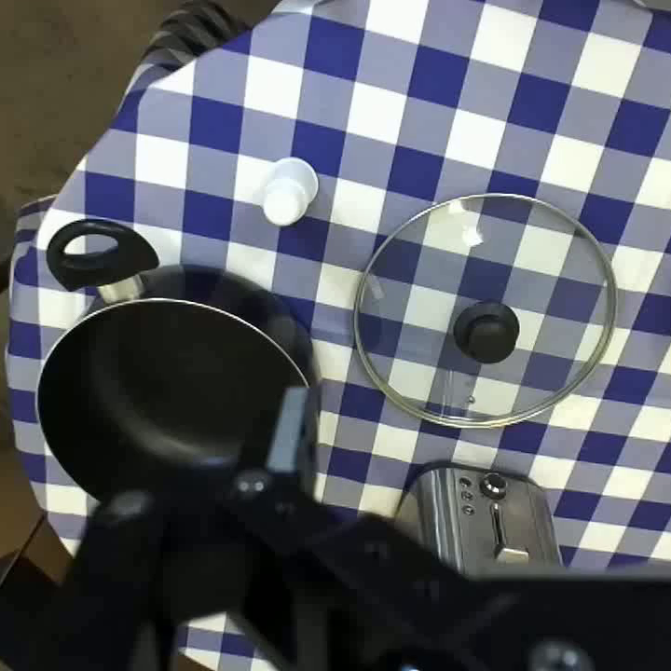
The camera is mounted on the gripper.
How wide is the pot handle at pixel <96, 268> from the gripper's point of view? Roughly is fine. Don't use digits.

two inches

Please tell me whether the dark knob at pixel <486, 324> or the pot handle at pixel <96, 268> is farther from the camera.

the dark knob

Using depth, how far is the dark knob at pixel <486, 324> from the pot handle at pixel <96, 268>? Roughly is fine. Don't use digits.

thirteen inches

